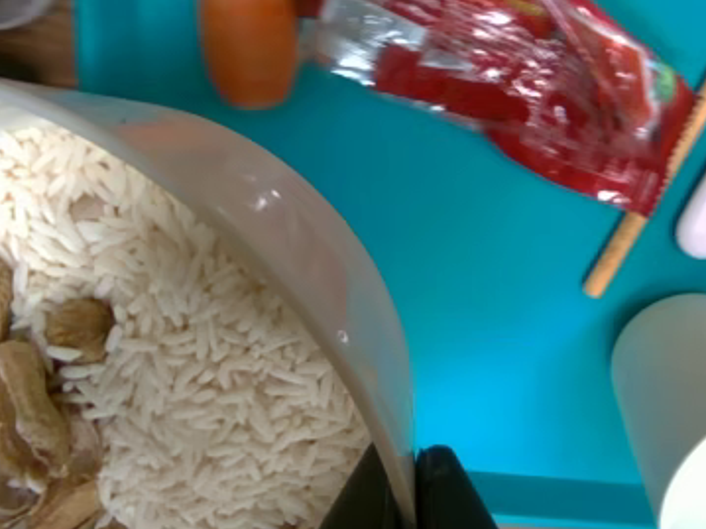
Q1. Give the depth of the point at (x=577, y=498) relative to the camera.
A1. The point at (x=577, y=498) sits about 26.4 cm away.

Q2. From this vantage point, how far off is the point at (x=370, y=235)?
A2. The point at (x=370, y=235) sits about 23.7 cm away.

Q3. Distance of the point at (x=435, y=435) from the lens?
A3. The depth is 26.7 cm.

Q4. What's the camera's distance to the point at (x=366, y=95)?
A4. It's roughly 21.8 cm from the lens.

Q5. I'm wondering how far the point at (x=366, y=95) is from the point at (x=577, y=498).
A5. Looks like 18.6 cm.

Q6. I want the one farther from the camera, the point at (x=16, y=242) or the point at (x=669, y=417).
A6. the point at (x=669, y=417)

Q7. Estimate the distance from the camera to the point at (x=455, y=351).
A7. 25.1 cm from the camera.

